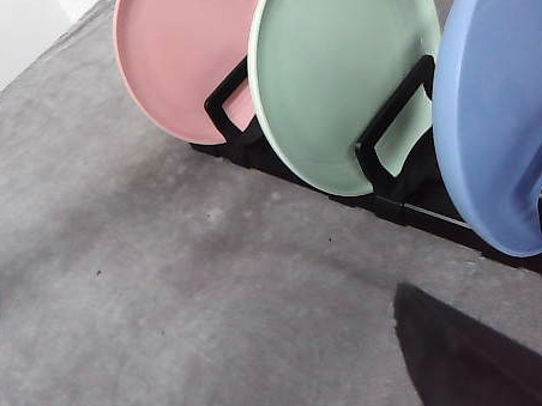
**Question:** What's the left-right and up-down distance between where the gripper is pointing and the green plate seen at <345, 18>?
**Answer:** 11.7cm to the right and 3.2cm up should do it.

**Question:** Which side of the fingers is the blue plate seen at <500, 91> on, and how far over?
**Answer:** Should be 18.5cm to the right.

**Question:** how far is the blue plate seen at <500, 91> in front of gripper along the direction its pointing
**Answer:** 22.0cm in the pointing direction.

**Question:** Which way is the black rack seen at <413, 199> from the gripper, left or right?
**Answer:** Right for the black rack seen at <413, 199>.

**Question:** How far to go forward till I'm level with the black rack seen at <413, 199>?
**Answer:** Something like 27.1cm.

**Question:** Ignoring left-right and up-down, how far ahead of the fingers along the gripper's pointing direction is the green plate seen at <345, 18>?
**Answer:** 33.0cm more.

